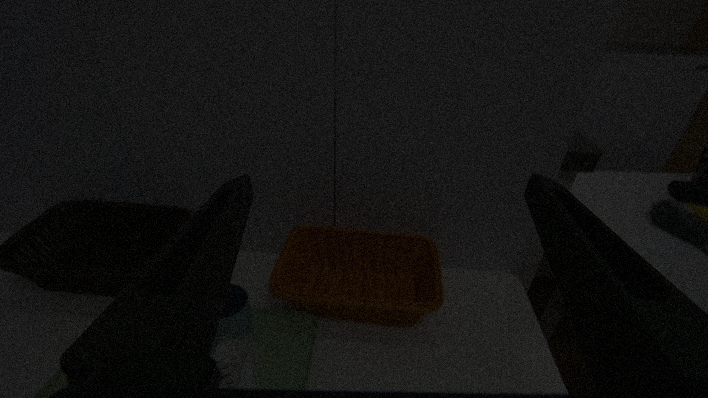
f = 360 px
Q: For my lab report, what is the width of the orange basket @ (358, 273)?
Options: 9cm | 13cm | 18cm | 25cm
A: 18cm
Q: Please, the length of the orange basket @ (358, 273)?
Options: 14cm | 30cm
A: 30cm
